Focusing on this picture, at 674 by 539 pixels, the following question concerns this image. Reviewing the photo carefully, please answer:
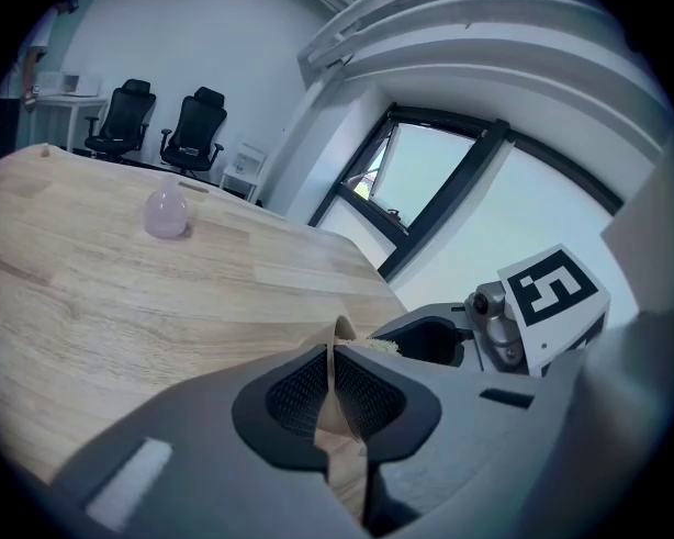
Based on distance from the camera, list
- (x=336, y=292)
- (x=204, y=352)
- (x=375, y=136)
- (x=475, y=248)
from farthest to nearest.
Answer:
(x=375, y=136)
(x=475, y=248)
(x=336, y=292)
(x=204, y=352)

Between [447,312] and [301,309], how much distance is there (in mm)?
216

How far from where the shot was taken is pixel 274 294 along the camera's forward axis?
10.35 inches

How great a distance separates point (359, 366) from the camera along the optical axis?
8.1cm

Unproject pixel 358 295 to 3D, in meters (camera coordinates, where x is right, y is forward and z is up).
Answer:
(0.056, 0.429, -0.069)

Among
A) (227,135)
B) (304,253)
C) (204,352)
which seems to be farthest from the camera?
(227,135)

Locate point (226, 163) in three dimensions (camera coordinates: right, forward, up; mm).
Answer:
(-1322, 1545, 1283)

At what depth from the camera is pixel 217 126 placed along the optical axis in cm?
118.0

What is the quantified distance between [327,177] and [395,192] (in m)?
0.59

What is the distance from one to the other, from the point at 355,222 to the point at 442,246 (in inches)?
26.25

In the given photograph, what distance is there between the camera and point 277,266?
12.61 inches

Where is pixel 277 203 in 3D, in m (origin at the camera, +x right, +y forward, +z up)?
(-0.637, 1.631, 0.705)

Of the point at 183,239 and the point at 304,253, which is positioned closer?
the point at 183,239

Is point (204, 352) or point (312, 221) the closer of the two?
point (204, 352)

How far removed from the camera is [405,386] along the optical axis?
5.7 cm

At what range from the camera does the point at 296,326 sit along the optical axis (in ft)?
0.80

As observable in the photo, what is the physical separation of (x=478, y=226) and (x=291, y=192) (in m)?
1.43

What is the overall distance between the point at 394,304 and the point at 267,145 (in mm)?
2229

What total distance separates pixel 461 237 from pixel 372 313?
69.0 cm

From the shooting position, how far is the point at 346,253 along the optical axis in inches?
24.34

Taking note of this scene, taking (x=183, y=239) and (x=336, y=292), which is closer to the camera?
(x=183, y=239)

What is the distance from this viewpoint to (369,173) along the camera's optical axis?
1407 millimetres

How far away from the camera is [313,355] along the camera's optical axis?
92 mm
